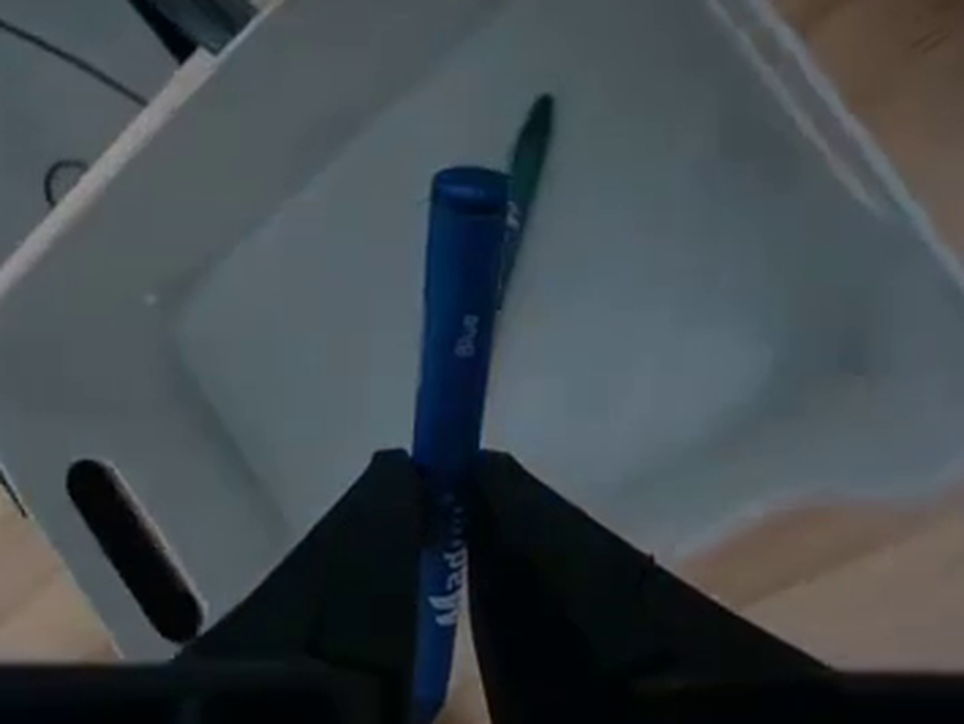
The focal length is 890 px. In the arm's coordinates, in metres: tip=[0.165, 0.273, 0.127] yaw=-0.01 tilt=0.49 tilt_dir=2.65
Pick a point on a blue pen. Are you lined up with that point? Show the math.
Blue pen: at (450, 371)
Spot straight below the gripper: (639, 361)
Error right in the image ≈ 0.004 m
Error up in the image ≈ 0.018 m
Image right, in the arm's axes = (cos(yaw), sin(yaw)) = (cos(-0.01), sin(-0.01)) = (1.000, -0.010)
Image up, in the arm's axes = (-sin(yaw), cos(yaw)) = (0.010, 1.000)
Move = error right * image right + error up * image up = 0.004 * (1.000, -0.010) + 0.018 * (0.010, 1.000) = (0.004, 0.018) m
Target = tip + move = (0.165, 0.273) + (0.004, 0.018) = (0.169, 0.291) m
Length of the move = sqrt(0.004^2 + 0.018^2) = 0.018 m
Lined up (within 0.02 m)? 0.018 < 0.02, so yes
